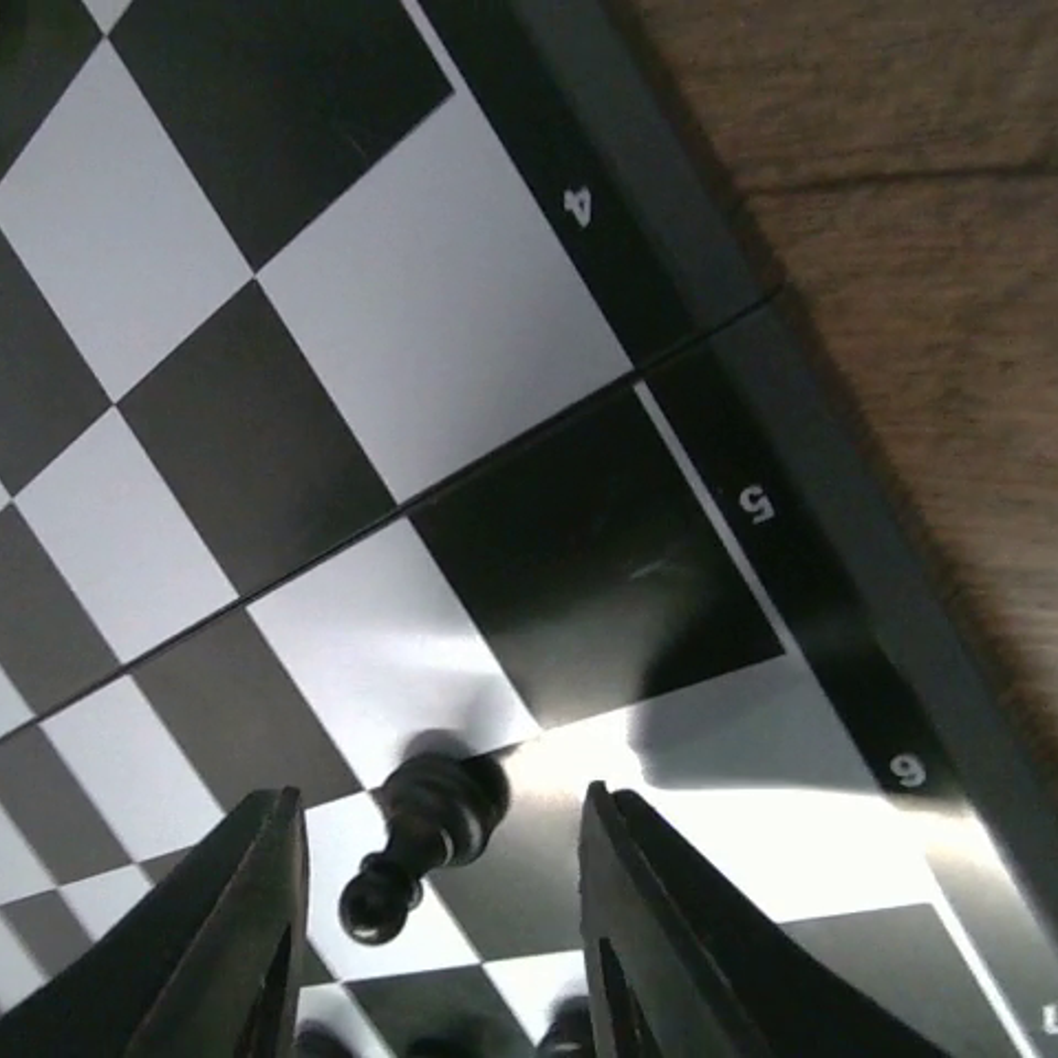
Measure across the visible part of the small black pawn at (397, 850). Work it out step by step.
True size ≈ 2.6 cm
Edge pixels: (339, 906), (489, 763)
Size in the image = sqrt((489 - 339)^2 + (906 - 763)^2) = 207 px
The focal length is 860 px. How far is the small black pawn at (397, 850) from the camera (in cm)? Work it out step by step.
Distance = focal length * true size / size in the image = 860 * 2.6 / 207 = 10.8 cm
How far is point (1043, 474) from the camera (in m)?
0.086
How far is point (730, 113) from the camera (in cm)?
8.7
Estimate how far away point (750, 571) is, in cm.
8.7
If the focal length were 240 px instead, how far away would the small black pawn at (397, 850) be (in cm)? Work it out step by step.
Distance = focal length * true size / size in the image = 240 * 2.6 / 207 = 3.0 cm
